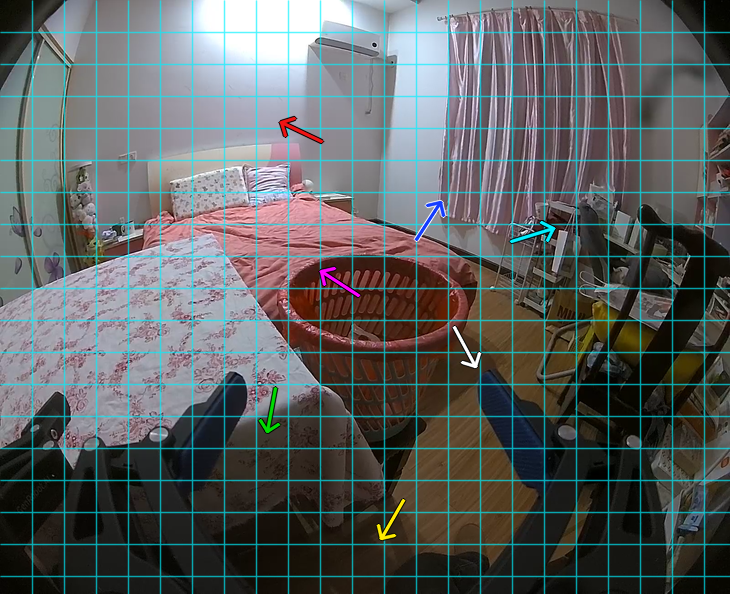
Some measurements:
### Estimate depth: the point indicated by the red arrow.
about 2.30 m

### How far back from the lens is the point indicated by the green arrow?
about 0.20 m

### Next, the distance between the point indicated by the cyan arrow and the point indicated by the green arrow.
about 2.01 m

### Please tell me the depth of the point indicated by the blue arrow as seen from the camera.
about 2.66 m

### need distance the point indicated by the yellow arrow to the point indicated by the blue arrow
about 2.75 m

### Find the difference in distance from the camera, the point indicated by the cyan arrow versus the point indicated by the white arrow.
about 0.23 m

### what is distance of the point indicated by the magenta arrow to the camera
about 0.50 m

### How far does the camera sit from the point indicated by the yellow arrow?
about 0.62 m

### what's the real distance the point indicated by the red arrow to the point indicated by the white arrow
about 2.68 m

